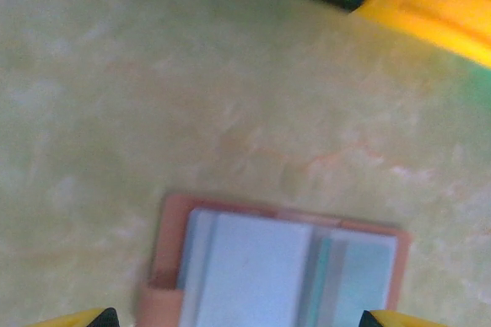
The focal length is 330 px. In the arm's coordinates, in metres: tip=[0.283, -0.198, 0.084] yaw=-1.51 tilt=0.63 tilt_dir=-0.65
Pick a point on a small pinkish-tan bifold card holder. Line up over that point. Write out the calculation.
Small pinkish-tan bifold card holder: pixel (269, 312)
Where the gripper would land: (184, 262)
Error right in the image ≈ 0.044 m
Error up in the image ≈ -0.029 m
Image right, in the arm's axes = (cos(yaw), sin(yaw)) = (cos(-1.51), sin(-1.51)) = (0.061, -0.998)
Image up, in the arm's axes = (-sin(yaw), cos(yaw)) = (0.998, 0.061)
Move = error right × image right + error up × image up = 0.044 × (0.061, -0.998) + (-0.029) × (0.998, 0.061) = (-0.026, -0.046) m
New position = tip + move = (0.283, -0.198) + (-0.026, -0.046) = (0.257, -0.244) m
Distance to move = √((-0.026)² + (-0.046)²) = 0.053 m
Already lined up (within 0.02 m)? 0.053 ≥ 0.02, so no
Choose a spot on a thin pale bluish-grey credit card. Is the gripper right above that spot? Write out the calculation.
Thin pale bluish-grey credit card: pixel (349, 308)
Where the gripper would land: (184, 262)
Error right in the image ≈ 0.100 m
Error up in the image ≈ -0.036 m
Image right, in the arm's axes = (cos(yaw), sin(yaw)) = (cos(-1.51), sin(-1.51)) = (0.061, -0.998)
Image up, in the arm's axes = (-sin(yaw), cos(yaw)) = (0.998, 0.061)
Move = error right × image right + error up × image up = 0.100 × (0.061, -0.998) + (-0.036) × (0.998, 0.061) = (-0.030, -0.102) m
New position = tip + move = (0.283, -0.198) + (-0.030, -0.102) = (0.253, -0.300) m
Distance to move = √((-0.030)² + (-0.102)²) = 0.106 m
Lined up (within 0.02 m)? 0.106 ≥ 0.02, so no
